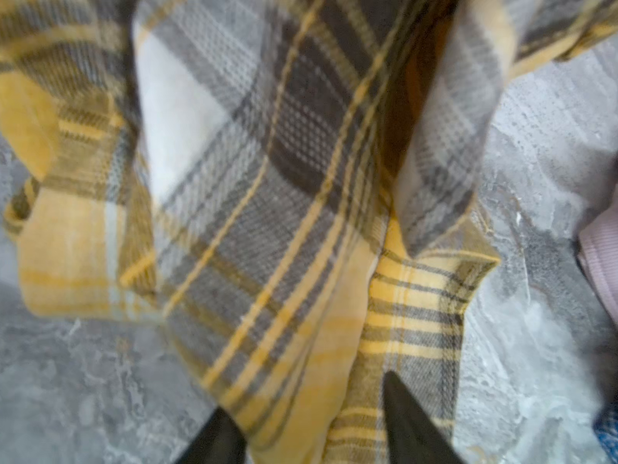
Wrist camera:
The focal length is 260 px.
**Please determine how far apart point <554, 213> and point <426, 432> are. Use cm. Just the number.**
16

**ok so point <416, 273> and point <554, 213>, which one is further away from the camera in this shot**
point <554, 213>

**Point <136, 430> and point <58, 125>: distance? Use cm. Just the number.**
11

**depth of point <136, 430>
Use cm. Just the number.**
11

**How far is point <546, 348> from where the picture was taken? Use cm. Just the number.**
14

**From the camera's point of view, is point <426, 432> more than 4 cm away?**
yes

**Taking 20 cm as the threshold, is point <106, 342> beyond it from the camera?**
no

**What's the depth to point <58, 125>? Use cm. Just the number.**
9

